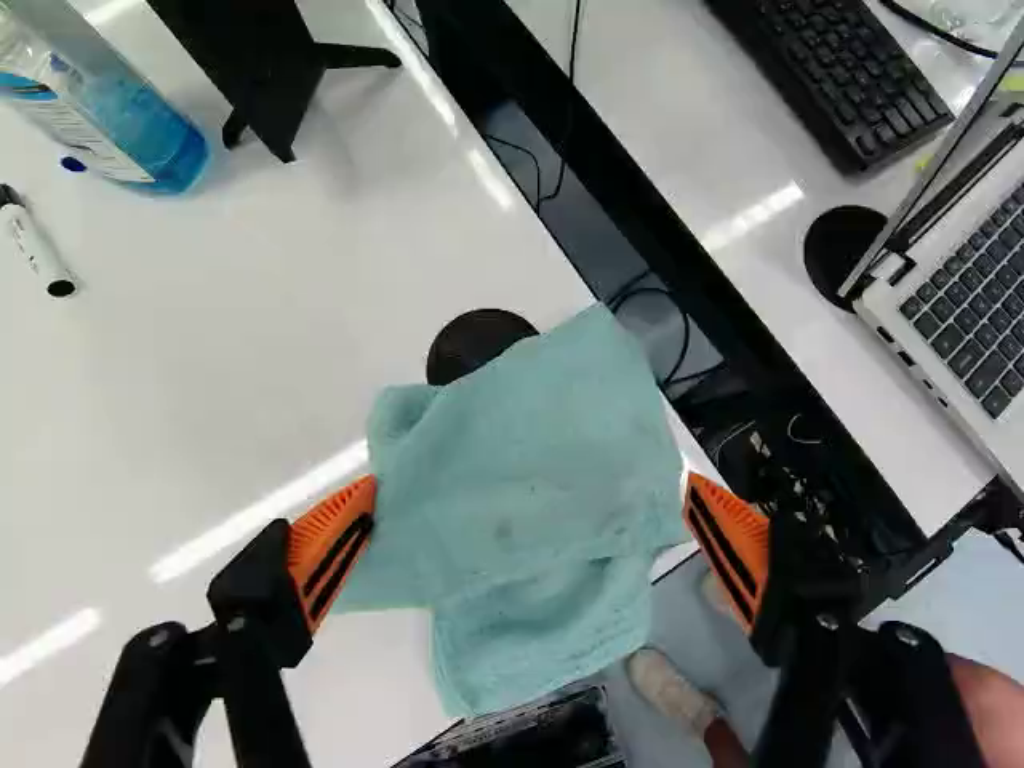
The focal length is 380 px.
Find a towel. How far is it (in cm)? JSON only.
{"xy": [528, 498], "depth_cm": 23.4}
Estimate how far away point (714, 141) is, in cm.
30.3
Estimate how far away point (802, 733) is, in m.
0.079
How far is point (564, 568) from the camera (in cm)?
23.7
